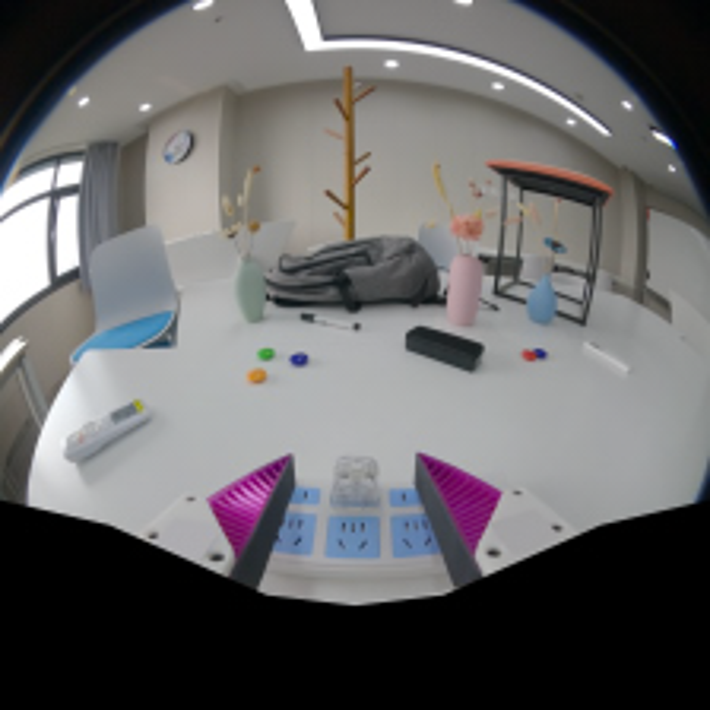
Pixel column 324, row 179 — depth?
2236 mm
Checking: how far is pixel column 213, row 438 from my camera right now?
281 mm
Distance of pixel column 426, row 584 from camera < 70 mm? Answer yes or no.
No
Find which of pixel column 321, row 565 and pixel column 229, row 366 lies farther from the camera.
Pixel column 229, row 366
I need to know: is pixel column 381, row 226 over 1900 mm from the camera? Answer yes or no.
Yes
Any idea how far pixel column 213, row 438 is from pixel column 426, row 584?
266 mm
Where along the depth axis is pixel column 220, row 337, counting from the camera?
551 mm
